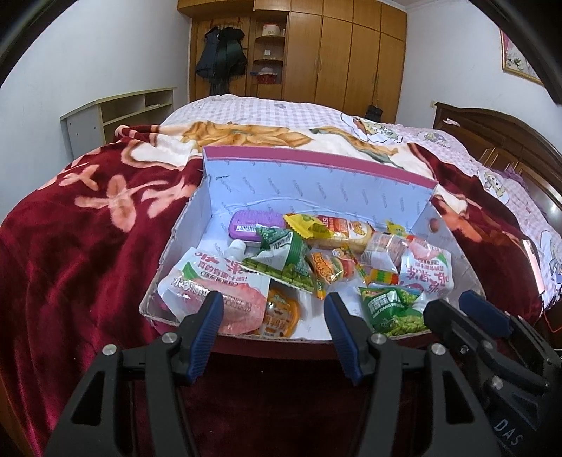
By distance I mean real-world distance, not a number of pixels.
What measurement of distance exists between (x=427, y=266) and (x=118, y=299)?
0.971ft

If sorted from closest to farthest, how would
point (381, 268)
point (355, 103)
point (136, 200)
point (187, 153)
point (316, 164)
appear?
point (381, 268) → point (316, 164) → point (136, 200) → point (187, 153) → point (355, 103)

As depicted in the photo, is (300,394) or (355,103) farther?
(355,103)

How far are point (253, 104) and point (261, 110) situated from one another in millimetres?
80

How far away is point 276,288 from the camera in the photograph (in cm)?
16.6

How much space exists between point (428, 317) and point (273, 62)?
10.676ft

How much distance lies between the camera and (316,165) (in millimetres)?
207

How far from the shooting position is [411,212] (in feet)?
0.77

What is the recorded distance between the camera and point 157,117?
1550 millimetres

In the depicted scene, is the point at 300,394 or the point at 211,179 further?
the point at 211,179

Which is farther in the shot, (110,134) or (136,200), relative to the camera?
(110,134)

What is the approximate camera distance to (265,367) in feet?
0.46

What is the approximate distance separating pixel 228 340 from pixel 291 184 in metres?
0.17

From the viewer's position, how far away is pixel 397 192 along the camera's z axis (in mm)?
217

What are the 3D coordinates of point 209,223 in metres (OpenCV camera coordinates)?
(-0.073, -0.019, 0.244)

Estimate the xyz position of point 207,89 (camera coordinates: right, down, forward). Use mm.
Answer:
(-974, -2295, 2598)

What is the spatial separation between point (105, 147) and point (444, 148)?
1.43m

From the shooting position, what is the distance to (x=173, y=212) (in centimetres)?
22.6

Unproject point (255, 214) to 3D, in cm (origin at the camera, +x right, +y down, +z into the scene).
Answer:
(-1.8, -2.7, 23.2)

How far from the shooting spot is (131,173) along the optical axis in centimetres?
33.8

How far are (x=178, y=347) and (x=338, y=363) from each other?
0.408ft

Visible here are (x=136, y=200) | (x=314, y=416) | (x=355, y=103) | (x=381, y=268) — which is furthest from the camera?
(x=355, y=103)

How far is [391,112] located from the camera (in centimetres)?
225.0
